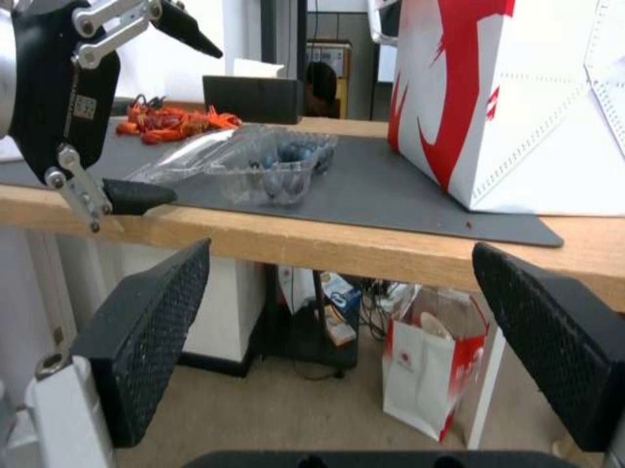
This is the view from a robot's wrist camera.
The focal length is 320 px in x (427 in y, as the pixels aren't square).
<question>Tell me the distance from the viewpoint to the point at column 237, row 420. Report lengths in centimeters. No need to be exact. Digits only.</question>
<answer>109</answer>
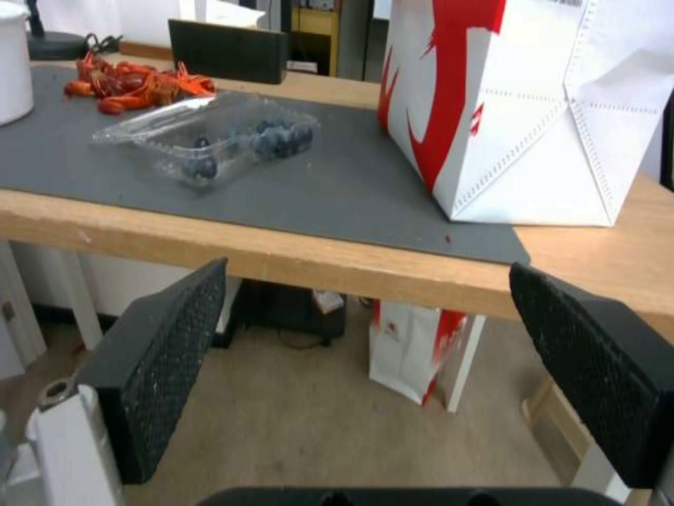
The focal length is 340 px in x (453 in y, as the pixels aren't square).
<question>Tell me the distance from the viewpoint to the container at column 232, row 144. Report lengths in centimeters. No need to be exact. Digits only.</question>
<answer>35</answer>
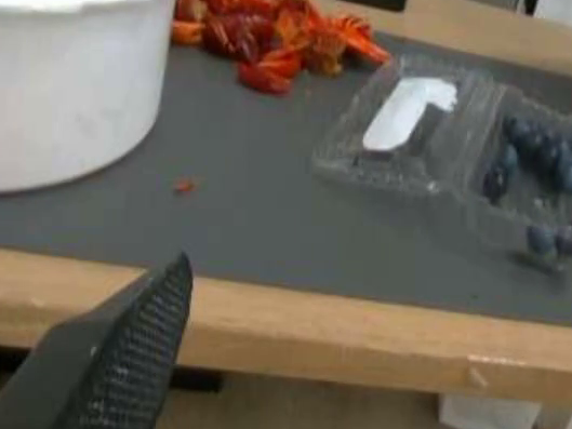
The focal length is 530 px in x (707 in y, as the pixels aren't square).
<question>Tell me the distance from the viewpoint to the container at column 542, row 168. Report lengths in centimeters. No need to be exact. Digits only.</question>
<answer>42</answer>
